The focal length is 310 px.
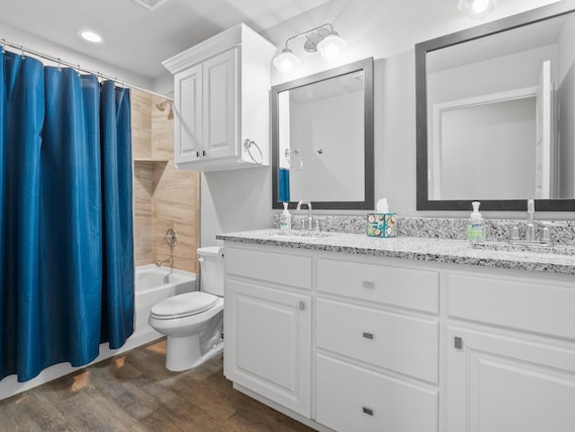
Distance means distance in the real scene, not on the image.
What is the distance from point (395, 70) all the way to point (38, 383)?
9.12 ft

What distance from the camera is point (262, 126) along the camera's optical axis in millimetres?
2164

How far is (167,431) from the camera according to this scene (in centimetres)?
147

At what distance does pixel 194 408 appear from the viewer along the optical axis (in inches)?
65.0

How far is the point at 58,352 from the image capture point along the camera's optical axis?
73.4 inches

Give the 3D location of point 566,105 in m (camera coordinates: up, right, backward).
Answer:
(0.46, 1.16, -1.32)

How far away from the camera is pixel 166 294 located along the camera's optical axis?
99.0 inches

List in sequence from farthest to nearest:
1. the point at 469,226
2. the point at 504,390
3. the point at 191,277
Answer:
1. the point at 191,277
2. the point at 469,226
3. the point at 504,390

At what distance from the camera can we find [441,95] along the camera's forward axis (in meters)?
1.61

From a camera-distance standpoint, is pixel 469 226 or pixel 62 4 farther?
pixel 62 4

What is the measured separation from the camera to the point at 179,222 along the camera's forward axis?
9.51 ft

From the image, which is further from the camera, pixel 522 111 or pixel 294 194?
pixel 294 194

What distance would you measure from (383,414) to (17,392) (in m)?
2.01

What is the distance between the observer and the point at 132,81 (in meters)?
3.04

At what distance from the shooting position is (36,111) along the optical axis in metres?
1.73

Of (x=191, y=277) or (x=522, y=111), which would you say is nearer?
(x=522, y=111)

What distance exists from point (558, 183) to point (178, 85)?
7.78ft

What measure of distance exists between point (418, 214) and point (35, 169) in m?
2.14

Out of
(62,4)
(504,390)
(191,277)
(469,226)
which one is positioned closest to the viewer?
(504,390)

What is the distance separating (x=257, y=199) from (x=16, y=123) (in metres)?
1.51

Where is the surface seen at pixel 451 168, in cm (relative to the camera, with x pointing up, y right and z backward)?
(24, 82, -158)

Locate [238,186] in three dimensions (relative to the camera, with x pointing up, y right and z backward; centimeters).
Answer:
(23, -38, -241)

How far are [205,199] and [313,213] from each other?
1080mm
